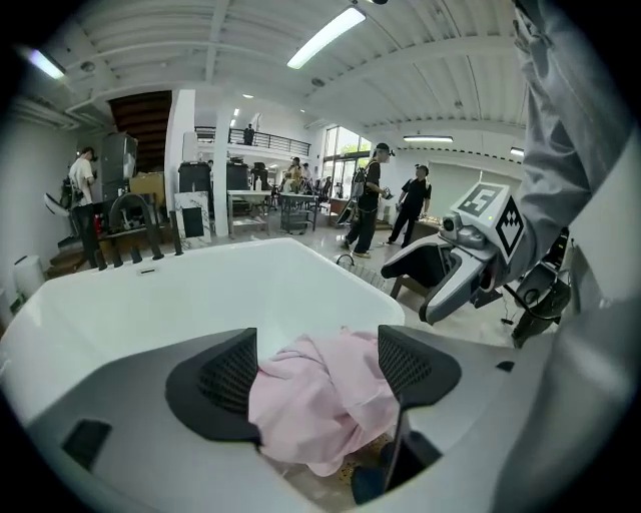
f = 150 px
Say which is more distant from the camera: point (214, 298) or point (218, 208).
Options: point (218, 208) | point (214, 298)
point (218, 208)
What's the spatial distance between point (334, 242) and point (371, 133)?
Options: 19 feet | 11 feet
11 feet
How far away does point (371, 133) sit from the point where this was shot?
Options: 22 feet | 5 feet | 11 feet
11 feet
Measure the straight-line distance from point (307, 258) to point (218, 208).
Options: 13 feet | 8 feet
8 feet
Is it the case that point (251, 219) is closer to the camera than point (294, 261)?
Options: Yes | No
No
What's the depth of point (307, 258) in this frame?
Options: 4 feet | 2 feet
2 feet
